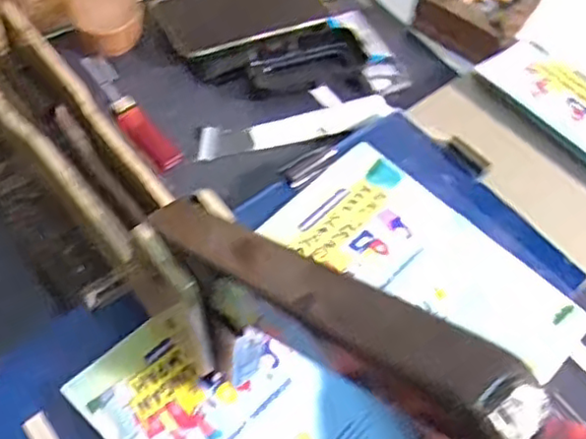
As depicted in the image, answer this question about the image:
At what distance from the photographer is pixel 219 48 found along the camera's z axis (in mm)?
600

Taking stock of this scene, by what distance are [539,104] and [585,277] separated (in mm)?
164

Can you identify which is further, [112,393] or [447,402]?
[112,393]

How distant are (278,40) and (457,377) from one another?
1.557ft

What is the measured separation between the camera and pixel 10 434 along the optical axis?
40.2 cm

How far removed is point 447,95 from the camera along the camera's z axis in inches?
23.86

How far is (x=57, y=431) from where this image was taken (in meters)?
0.41

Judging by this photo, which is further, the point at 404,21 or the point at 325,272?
the point at 404,21

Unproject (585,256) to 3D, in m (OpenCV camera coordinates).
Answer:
(0.228, 0.029, 0.525)

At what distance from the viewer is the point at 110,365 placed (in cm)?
42.3

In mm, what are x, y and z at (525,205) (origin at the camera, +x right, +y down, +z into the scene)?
(189, -12, 545)

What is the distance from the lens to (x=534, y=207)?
54.4 centimetres

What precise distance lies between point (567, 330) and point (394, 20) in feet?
1.16

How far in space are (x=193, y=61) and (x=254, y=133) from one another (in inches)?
3.55

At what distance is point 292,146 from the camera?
0.57 metres

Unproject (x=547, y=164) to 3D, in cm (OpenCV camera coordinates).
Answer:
(21.5, -4.6, 56.8)

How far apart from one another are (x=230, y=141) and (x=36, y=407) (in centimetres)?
27.3

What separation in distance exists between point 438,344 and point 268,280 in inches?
3.28

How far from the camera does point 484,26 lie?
0.64 meters

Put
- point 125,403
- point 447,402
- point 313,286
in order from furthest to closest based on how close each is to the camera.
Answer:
1. point 125,403
2. point 313,286
3. point 447,402

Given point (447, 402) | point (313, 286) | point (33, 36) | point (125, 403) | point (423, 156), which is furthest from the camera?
point (423, 156)

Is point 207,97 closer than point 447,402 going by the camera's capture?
No

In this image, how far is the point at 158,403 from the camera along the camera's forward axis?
1.343ft
